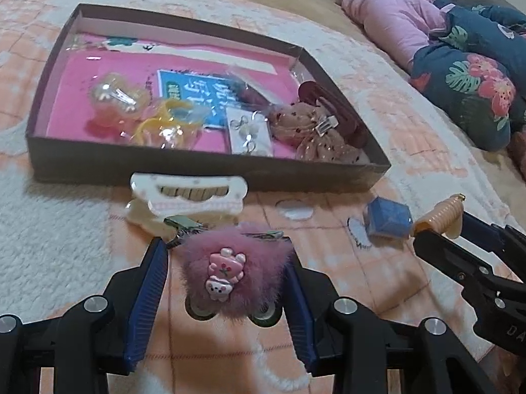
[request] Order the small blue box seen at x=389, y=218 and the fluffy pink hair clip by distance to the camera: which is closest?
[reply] The fluffy pink hair clip is closest.
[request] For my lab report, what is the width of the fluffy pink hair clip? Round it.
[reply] Something like 3 cm.
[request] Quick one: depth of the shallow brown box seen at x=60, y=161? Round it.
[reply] Roughly 17 cm from the viewpoint.
